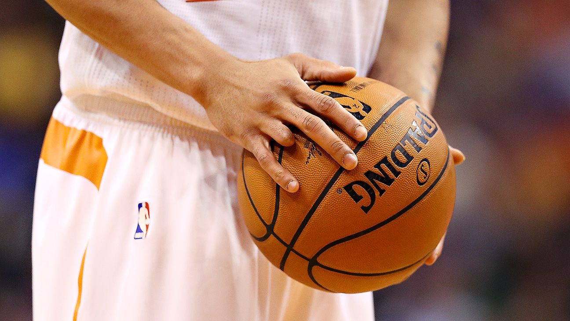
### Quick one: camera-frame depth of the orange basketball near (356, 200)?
864 mm.

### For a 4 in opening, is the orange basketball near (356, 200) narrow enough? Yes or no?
No.

